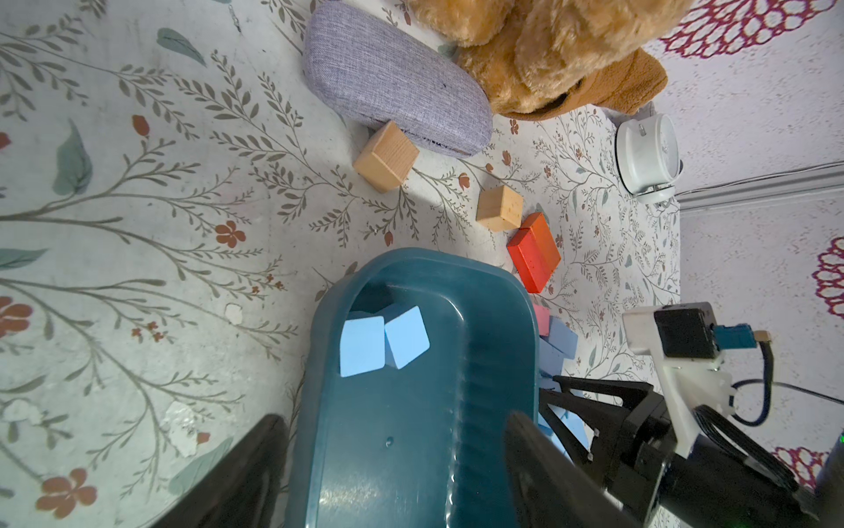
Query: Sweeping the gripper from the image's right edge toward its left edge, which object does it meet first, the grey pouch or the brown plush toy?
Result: the brown plush toy
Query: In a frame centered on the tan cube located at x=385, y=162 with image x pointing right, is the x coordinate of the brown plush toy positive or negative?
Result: positive
